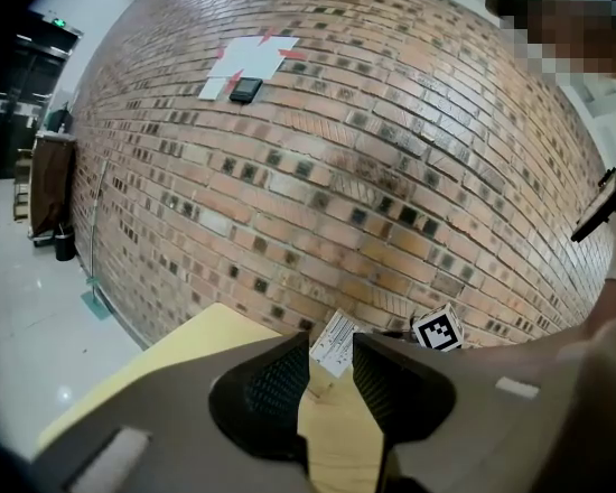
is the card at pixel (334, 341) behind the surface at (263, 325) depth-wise No.
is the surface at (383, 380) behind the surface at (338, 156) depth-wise No.
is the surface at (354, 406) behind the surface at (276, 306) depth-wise No.
